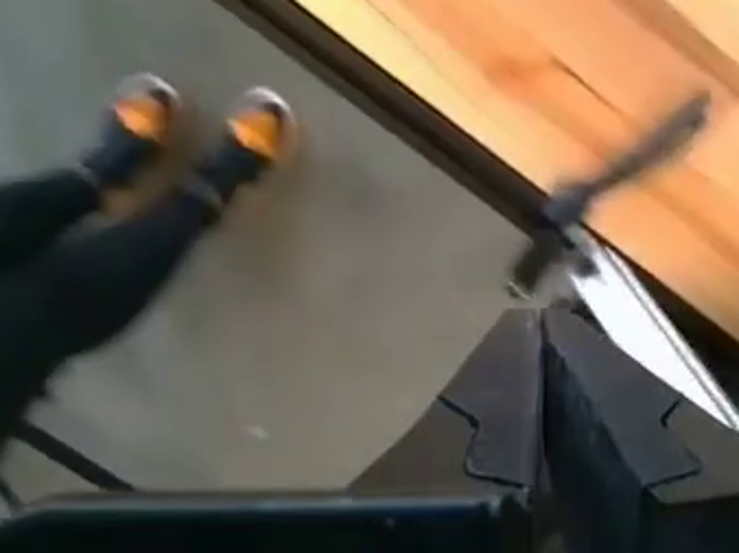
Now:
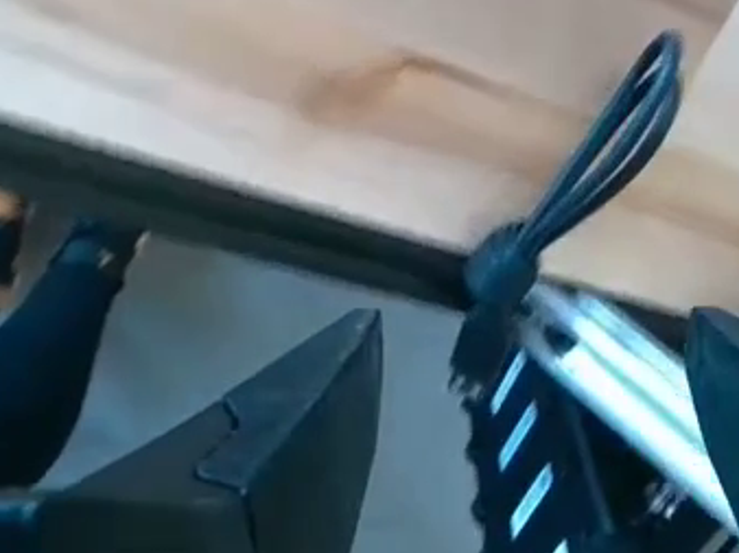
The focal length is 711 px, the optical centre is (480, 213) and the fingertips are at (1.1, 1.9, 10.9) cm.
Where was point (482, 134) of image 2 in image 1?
[584, 123]
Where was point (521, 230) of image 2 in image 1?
[588, 184]
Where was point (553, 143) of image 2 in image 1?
[623, 142]
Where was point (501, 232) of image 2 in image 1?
[573, 188]
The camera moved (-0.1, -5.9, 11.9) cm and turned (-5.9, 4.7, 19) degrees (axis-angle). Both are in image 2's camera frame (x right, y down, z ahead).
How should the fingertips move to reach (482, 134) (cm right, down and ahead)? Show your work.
Same point in image 1: (584, 123)
Lens distortion: small
Without the rotation = (584, 123) rotated by (5.9, -4.7, -19) degrees = (480, 30)
Parallax in y = 30 − 134 = -104 px
Pixels from centre = 30 − 213 = -183 px
Depth = (focal length × move down − pixels from centre × move ahead) ÷ parallax = (711 × (-5.9) − (-183) × 11.9) ÷ (-104) = (-4194.9 − (-2177.7)) ÷ (-104) = -2017.2 ÷ (-104) = 19.4 cm
Right of the camera = (x − centre x) × depth ÷ focal length = (482 − 480) × 19.4 ÷ 711 = 0.1 cm
Down from the camera = (y − centre y) × depth ÷ focal length = (134 − 213) × 19.4 ÷ 711 = -2.2 cm
From the fingertips = (right, down, depth) − fingertips = (0.1, -2.2, 19.4) − (1.1, 1.9, 10.9) = (-1.0, -4.1, 8.5) cm
Between the fingers? no
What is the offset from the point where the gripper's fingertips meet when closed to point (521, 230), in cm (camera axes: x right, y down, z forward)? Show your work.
Same point in image 1: (588, 184)
Lens distortion: small
Without the rotation = (588, 184) rotated by (5.9, -4.7, -19) degrees = (503, 88)
Parallax in y = 88 − 230 = -142 px
Pixels from centre = 88 − 213 = -125 px
Depth = (focal length × move down − pixels from centre × move ahead) ÷ parallax = (711 × (-5.9) − (-125) × 11.9) ÷ (-142) = (-4194.9 − (-1487.5)) ÷ (-142) = -2707.4 ÷ (-142) = 19.1 cm
Right of the camera = (x − centre x) × depth ÷ focal length = (521 − 480) × 19.1 ÷ 711 = 1.1 cm
Down from the camera = (y − centre y) × depth ÷ focal length = (230 − 213) × 19.1 ÷ 711 = 0.5 cm
From the fingertips = (right, down, depth) − fingertips = (1.1, 0.5, 19.1) − (1.1, 1.9, 10.9) = (0.0, -1.4, 8.2) cm
Between the fingers? no
